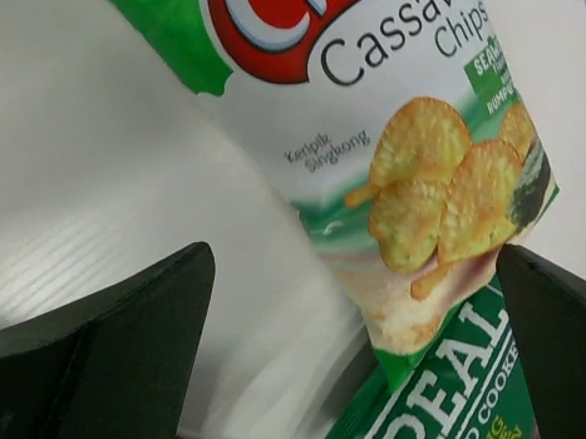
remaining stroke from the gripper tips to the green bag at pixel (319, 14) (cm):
9.0
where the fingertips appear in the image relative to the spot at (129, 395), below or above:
above
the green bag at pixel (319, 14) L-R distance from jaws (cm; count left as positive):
1.6
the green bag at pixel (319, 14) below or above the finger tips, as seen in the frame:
above
